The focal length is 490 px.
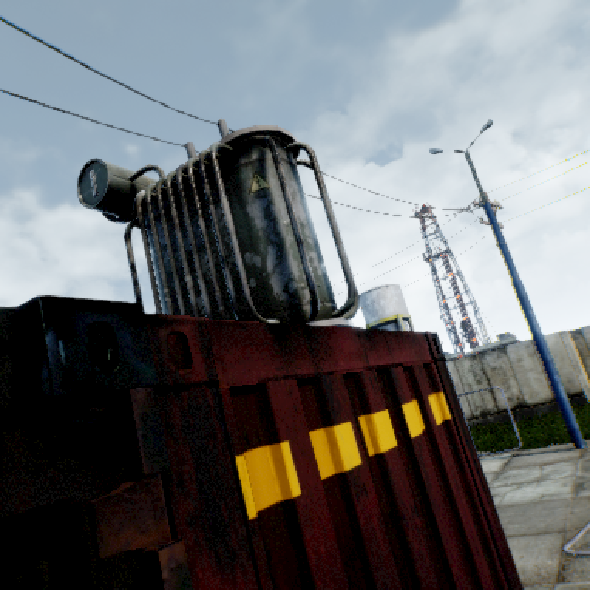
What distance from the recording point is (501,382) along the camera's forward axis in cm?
2419

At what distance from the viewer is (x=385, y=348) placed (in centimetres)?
251

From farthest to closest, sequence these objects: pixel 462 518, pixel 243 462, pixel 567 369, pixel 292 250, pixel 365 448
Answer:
pixel 567 369 → pixel 292 250 → pixel 462 518 → pixel 365 448 → pixel 243 462

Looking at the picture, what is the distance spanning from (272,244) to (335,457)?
4754mm

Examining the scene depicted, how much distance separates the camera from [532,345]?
23648 mm

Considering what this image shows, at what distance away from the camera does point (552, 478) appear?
11705mm

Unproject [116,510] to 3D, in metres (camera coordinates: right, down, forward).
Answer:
(-0.34, 0.41, 0.93)

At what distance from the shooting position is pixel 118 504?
94cm

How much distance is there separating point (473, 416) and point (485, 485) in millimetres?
23372

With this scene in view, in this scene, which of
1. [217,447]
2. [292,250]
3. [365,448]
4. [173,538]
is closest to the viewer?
[173,538]

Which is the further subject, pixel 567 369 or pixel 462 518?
pixel 567 369

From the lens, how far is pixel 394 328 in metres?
45.9

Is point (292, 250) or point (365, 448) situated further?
point (292, 250)

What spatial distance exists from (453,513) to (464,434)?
62 cm

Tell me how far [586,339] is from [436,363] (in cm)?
2620

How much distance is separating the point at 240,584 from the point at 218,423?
0.37 metres

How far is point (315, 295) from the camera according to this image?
19.1 feet

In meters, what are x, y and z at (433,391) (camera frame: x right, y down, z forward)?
(0.82, 0.58, 3.00)

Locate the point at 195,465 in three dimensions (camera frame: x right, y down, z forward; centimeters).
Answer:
(-24, 40, 115)

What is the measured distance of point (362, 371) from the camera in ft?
7.12

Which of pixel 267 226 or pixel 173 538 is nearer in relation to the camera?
pixel 173 538

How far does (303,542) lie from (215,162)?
5.40m

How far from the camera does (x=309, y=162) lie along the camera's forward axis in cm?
736
